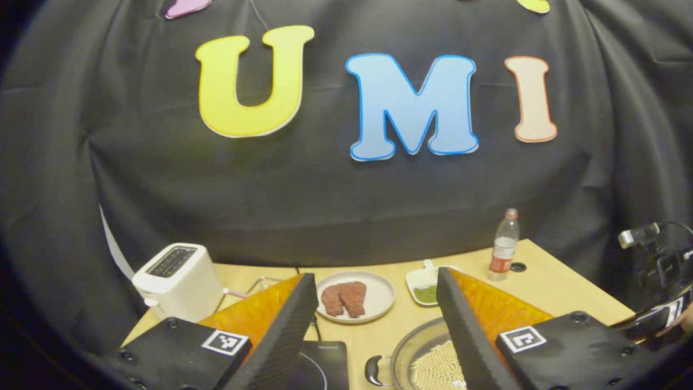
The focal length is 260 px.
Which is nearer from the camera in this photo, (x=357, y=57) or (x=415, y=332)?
(x=415, y=332)

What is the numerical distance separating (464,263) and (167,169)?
1.002 metres

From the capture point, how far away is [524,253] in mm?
687

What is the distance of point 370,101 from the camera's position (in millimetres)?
675

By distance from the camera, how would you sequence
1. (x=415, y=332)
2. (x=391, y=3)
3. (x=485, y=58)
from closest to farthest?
(x=415, y=332) < (x=391, y=3) < (x=485, y=58)

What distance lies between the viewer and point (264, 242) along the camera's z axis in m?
0.782

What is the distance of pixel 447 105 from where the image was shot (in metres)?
0.683

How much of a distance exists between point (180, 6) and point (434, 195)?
1.200 meters

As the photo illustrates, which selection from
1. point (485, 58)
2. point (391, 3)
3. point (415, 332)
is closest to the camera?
point (415, 332)

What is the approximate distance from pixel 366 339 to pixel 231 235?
1.761 ft

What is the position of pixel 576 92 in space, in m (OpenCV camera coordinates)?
(0.923, -0.428, 0.650)

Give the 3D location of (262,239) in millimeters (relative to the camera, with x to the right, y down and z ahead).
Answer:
(-265, 164, 780)

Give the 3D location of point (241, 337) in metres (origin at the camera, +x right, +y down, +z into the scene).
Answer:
(-0.041, 0.064, 0.081)

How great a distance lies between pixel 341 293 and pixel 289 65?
0.712 meters

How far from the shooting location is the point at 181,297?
1.467 feet

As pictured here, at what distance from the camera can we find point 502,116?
0.689 m

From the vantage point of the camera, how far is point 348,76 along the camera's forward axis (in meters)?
0.652

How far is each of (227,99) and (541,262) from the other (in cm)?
109.6

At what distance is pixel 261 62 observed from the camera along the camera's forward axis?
2.080 feet

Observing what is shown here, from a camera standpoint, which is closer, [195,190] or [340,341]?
[340,341]

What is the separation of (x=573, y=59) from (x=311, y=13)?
1.056 meters

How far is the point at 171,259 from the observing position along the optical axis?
0.546 metres
